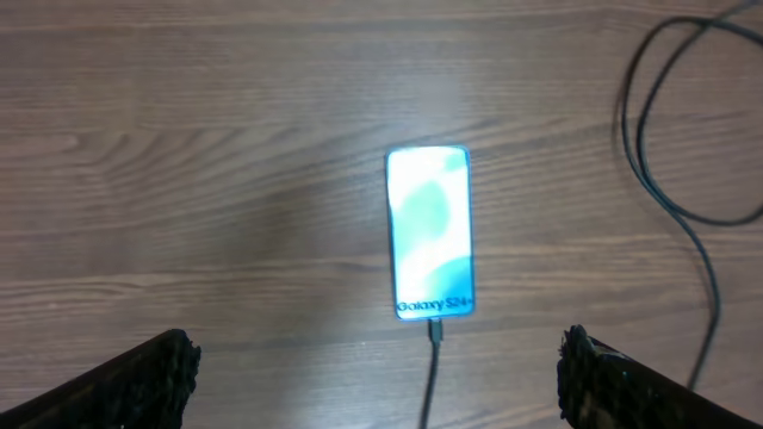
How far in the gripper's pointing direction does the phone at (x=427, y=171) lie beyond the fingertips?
Still 0.264 m.
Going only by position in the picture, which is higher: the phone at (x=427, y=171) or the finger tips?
In the picture, the phone at (x=427, y=171) appears higher than the finger tips.
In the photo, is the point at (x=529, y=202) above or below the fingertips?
In the photo, the point at (x=529, y=202) is above the fingertips.
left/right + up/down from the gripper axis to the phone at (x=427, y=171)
Move 0.041 m to the right and 0.047 m down.
